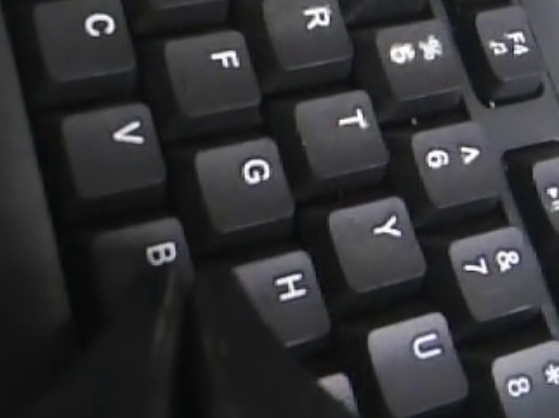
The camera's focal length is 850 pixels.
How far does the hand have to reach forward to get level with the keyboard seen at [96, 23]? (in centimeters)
The keyboard: 3.5 cm.
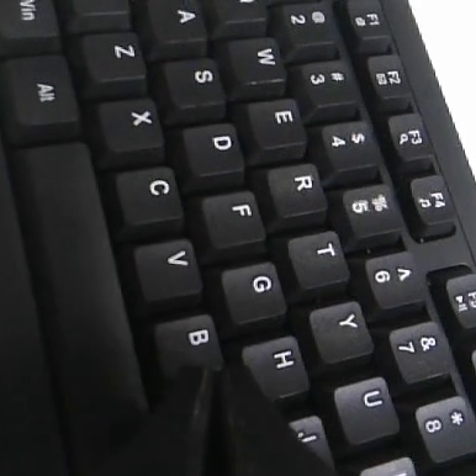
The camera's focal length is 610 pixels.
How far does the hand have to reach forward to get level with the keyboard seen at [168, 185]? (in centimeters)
The keyboard: 4.7 cm.
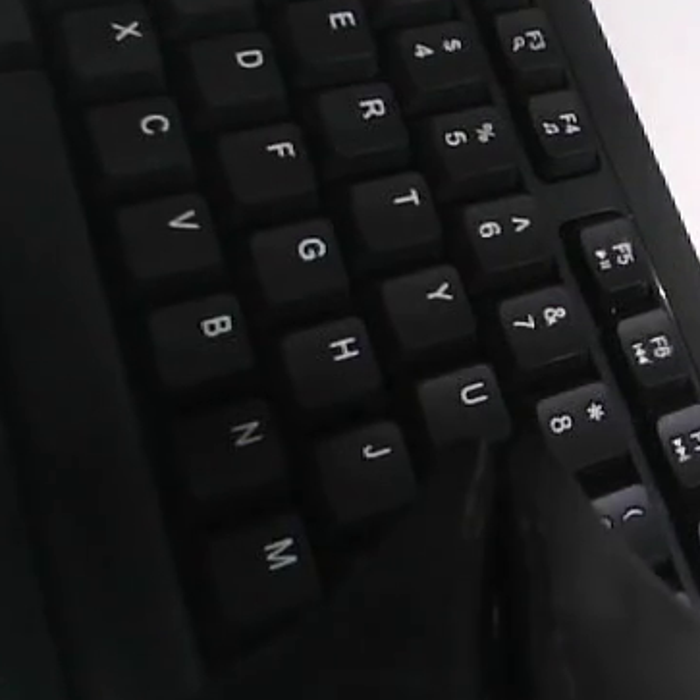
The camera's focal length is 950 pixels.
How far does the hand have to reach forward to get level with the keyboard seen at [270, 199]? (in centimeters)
The keyboard: 6.1 cm.
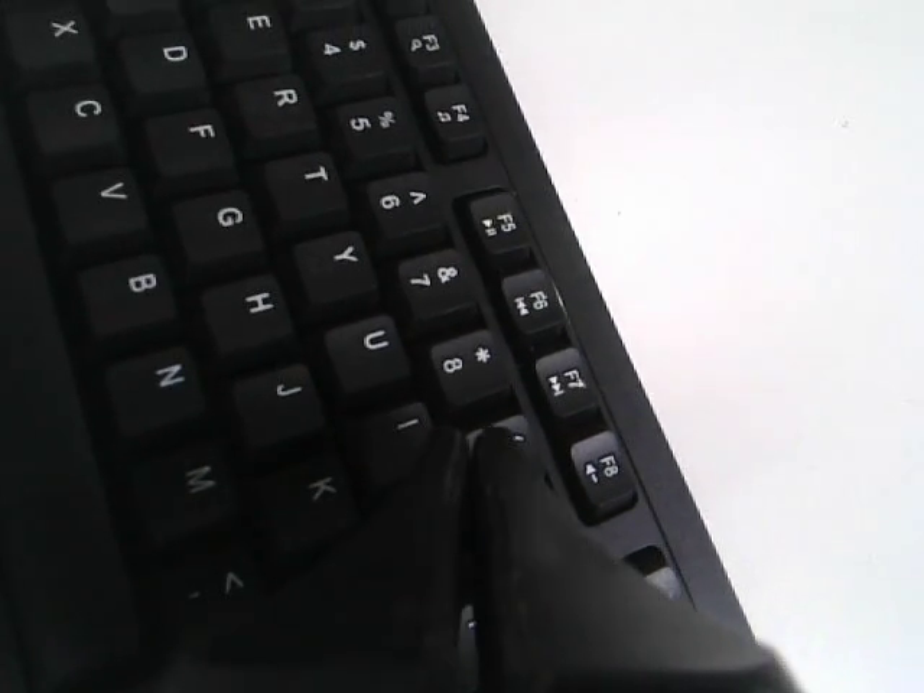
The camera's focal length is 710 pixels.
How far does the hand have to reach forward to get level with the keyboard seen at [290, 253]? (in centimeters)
The keyboard: 3.9 cm.
